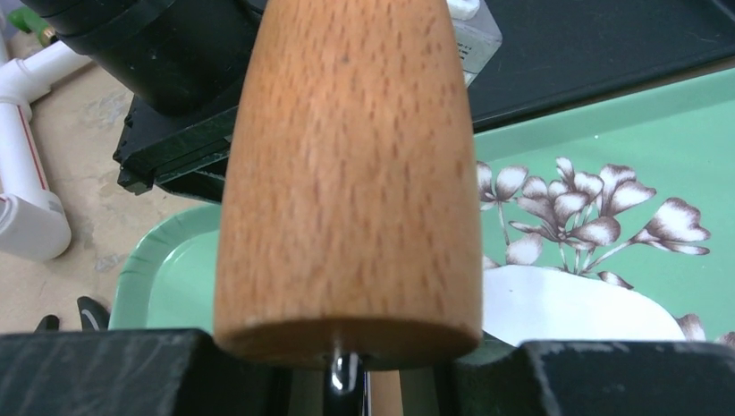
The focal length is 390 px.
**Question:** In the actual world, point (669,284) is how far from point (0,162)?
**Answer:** Around 17.4 inches.

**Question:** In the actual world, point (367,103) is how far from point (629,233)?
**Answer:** Around 7.8 inches.

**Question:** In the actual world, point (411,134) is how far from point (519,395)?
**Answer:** Around 1.6 inches.

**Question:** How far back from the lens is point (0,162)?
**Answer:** Around 11.5 inches.

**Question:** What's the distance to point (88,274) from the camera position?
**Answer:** Around 10.4 inches.

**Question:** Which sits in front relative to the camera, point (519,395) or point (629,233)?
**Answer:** Point (519,395).

